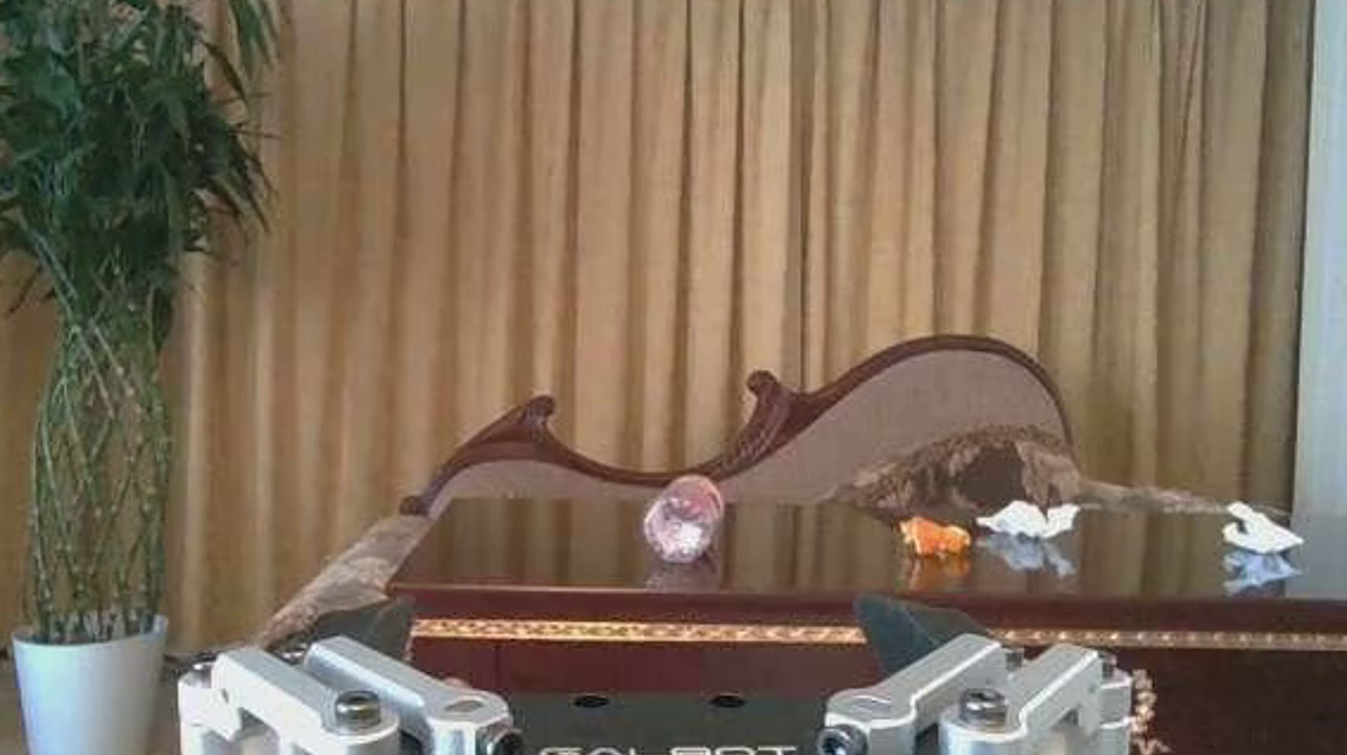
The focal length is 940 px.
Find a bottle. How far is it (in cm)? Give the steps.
Location: (685, 516)
Edge pixels: (660, 493), (712, 545)
Size in pixels = √((712 − 660)² + (545 − 493)²) = 74 px
Actual size ≈ 6.5 cm
Depth = focal length × actual size ÷ size in pixels = 940 × 6.5 ÷ 74 = 82.6 cm
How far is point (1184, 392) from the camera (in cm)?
303.0
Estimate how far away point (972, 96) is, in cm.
294.8
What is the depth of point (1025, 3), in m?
2.949
